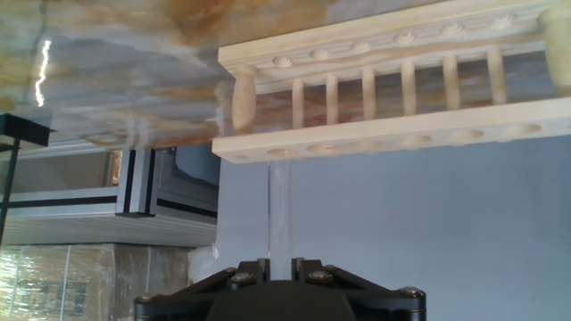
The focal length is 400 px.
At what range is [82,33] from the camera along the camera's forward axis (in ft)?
0.95

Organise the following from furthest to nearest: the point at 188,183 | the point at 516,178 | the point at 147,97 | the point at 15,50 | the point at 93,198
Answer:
1. the point at 188,183
2. the point at 93,198
3. the point at 516,178
4. the point at 147,97
5. the point at 15,50

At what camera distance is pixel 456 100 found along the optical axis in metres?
0.27

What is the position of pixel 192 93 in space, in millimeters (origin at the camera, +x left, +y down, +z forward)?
(92, -61, 388)

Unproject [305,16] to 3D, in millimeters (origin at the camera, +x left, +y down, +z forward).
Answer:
(-12, -94, 269)

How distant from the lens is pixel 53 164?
686 millimetres

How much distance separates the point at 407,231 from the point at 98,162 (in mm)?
507

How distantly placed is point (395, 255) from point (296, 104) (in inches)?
14.66

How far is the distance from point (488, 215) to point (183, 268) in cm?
157.9

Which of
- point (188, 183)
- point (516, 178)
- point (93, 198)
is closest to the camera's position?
point (516, 178)

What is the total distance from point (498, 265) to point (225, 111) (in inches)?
16.85

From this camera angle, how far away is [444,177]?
0.60 m

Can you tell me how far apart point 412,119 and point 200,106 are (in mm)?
248

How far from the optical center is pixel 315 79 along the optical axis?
0.32 m

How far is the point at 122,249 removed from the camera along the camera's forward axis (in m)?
1.59

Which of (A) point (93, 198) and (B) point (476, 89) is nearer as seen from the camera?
(B) point (476, 89)

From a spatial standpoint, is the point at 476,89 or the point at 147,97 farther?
the point at 147,97

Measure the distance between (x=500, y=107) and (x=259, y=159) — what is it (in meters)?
0.16

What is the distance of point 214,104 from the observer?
1.367ft

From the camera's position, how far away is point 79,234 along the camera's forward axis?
1.17 metres

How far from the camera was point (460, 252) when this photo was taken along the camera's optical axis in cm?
57.6

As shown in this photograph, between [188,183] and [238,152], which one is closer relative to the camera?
[238,152]

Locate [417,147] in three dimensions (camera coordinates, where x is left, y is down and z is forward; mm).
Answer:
(-84, -6, 263)
